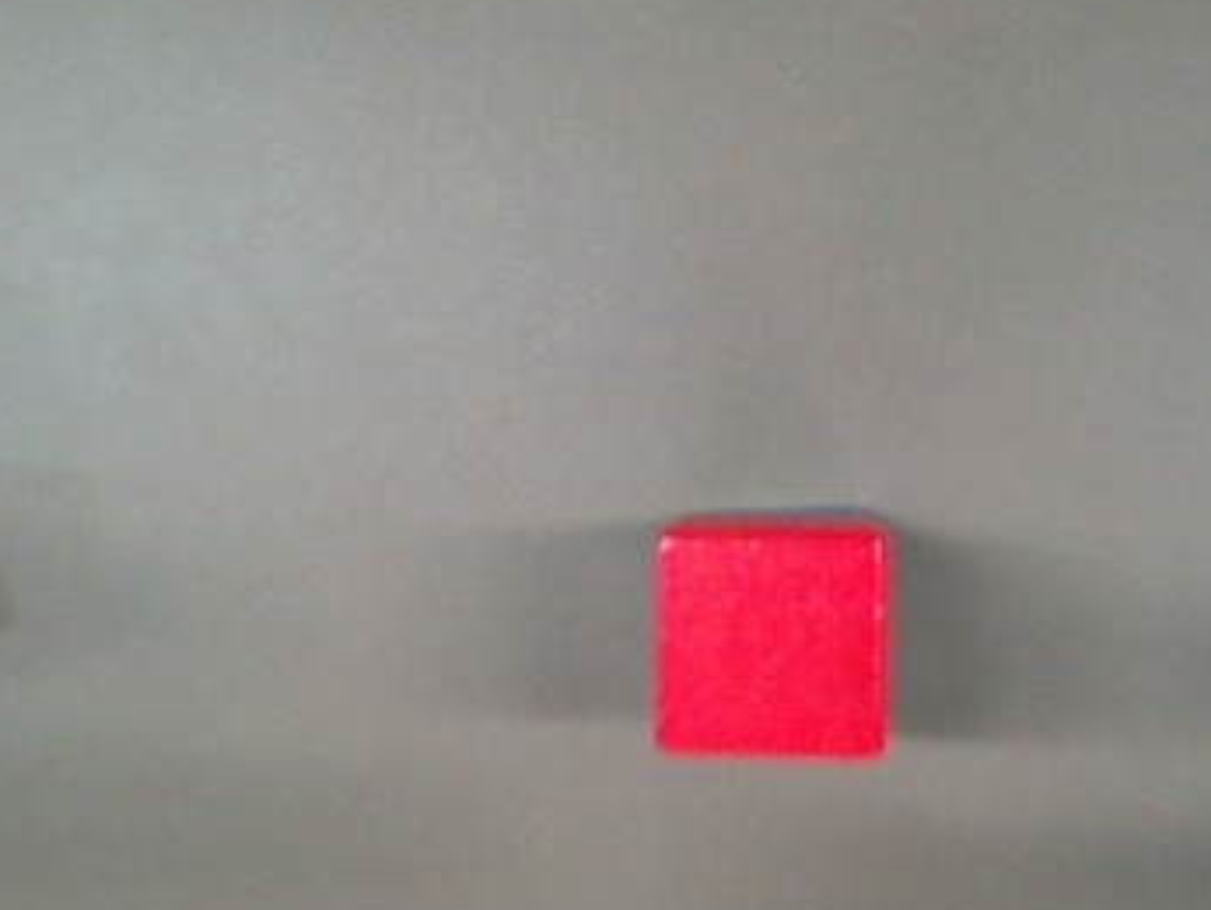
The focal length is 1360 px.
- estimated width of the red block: 2.0 inches
